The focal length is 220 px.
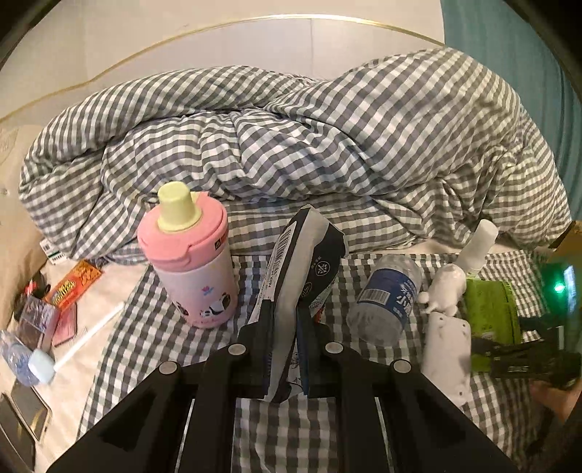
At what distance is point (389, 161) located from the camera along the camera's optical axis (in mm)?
215

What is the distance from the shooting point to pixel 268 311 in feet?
0.345

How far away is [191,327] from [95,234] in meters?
0.219

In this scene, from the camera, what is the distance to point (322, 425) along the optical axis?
14.9 cm

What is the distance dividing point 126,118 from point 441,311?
477 millimetres

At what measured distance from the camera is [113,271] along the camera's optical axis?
31.2 centimetres

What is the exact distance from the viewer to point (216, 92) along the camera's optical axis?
0.260m

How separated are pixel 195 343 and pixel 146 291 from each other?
4.21 inches

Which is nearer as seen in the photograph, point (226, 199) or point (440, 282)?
point (440, 282)

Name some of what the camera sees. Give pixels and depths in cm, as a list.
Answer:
- black-and-white snack packet [309, 254]: 12.4 cm

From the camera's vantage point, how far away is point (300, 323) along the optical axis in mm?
98

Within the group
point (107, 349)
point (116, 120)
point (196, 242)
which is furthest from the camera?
point (116, 120)

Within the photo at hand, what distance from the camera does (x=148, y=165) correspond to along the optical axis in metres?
0.257

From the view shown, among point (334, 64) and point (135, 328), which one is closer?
point (135, 328)

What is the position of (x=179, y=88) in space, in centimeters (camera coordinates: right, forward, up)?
(-14.2, 22.6, 22.2)

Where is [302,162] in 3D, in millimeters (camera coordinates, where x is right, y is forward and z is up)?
(21, 226, 92)

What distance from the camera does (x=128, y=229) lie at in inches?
10.88

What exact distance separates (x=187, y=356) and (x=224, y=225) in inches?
5.95
